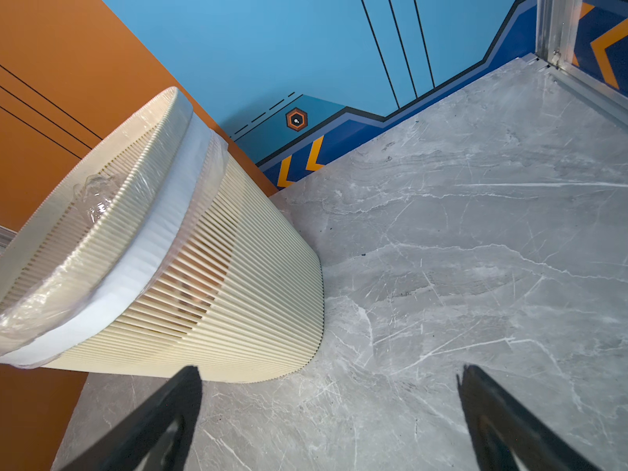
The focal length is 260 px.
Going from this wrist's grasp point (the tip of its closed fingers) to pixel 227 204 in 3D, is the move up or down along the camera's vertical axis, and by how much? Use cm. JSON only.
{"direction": "up", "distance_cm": 7.8}

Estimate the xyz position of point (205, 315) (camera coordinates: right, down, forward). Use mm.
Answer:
(-92, 64, 235)

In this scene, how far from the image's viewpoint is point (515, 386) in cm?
24.8

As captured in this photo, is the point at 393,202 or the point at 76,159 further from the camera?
the point at 76,159

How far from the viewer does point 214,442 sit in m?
0.403

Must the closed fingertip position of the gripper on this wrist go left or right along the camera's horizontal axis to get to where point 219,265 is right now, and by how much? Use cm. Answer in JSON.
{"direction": "left", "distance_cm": 8.9}

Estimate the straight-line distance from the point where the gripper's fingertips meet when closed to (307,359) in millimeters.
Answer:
300

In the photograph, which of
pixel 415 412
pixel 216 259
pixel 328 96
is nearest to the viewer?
pixel 216 259

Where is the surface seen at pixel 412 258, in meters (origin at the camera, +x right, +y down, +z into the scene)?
(0.141, 0.030, 0.370)

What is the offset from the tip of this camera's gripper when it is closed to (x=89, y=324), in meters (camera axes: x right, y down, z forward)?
(-0.146, 0.005, 0.081)

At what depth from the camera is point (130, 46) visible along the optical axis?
16.70 inches

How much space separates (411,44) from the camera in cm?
43.9

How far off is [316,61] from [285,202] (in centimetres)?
26.7

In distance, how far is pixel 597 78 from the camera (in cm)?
39.1

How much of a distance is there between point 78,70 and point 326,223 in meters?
0.466

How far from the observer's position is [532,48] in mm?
452

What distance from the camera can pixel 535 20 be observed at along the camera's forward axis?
0.420 meters

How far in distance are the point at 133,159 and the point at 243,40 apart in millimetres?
244

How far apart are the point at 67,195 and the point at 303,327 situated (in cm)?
34.1

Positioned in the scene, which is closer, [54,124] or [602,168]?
[602,168]

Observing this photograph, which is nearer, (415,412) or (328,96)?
(415,412)

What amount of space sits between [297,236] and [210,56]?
31.4 cm

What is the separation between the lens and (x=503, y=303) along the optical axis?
285 millimetres

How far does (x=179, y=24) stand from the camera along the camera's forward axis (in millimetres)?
405

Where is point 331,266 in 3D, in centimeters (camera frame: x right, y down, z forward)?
(3.0, 4.8, 44.3)

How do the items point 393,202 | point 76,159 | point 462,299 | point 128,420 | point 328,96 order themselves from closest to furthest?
1. point 128,420
2. point 462,299
3. point 393,202
4. point 328,96
5. point 76,159

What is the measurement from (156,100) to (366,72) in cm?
34.6
